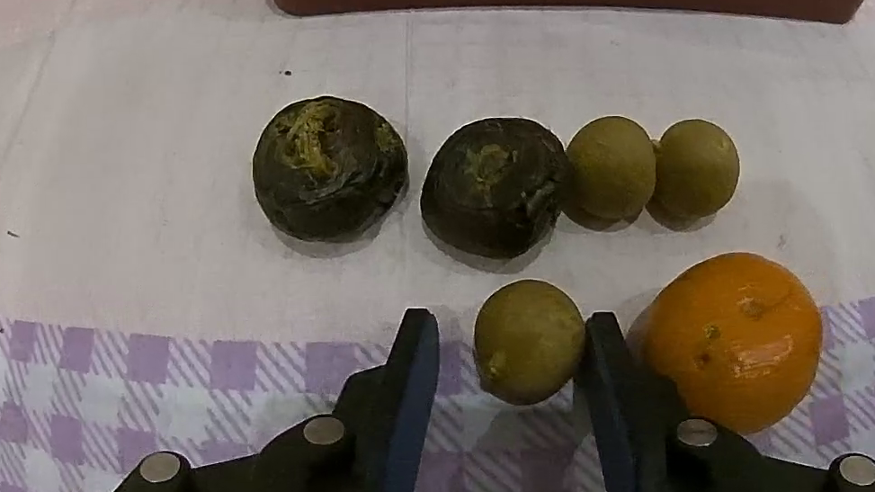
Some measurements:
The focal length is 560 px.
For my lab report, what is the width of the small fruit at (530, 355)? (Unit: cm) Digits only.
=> 2.3
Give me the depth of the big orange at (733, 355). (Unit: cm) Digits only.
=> 9.7
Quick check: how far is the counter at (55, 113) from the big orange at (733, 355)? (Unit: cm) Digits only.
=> 21.8
